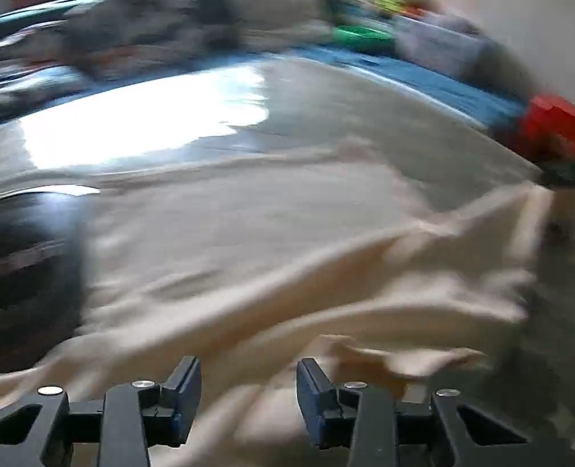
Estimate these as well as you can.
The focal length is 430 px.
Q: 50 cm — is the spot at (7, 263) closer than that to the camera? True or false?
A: True
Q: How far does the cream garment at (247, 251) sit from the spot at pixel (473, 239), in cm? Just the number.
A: 16.8
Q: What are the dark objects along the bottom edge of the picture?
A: Black gripper fingers
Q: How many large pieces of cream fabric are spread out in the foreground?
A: One
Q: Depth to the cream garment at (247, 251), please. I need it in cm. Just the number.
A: 29.5
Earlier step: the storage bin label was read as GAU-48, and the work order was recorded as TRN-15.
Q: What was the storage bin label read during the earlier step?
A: The storage bin label was read as GAU-48.
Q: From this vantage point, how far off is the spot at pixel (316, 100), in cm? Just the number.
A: 55.4
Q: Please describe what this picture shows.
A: A crumpled cream cloth lies on a shiny grey surface in front of black gripper fingers, with blurred dark, blue and red items in the background.
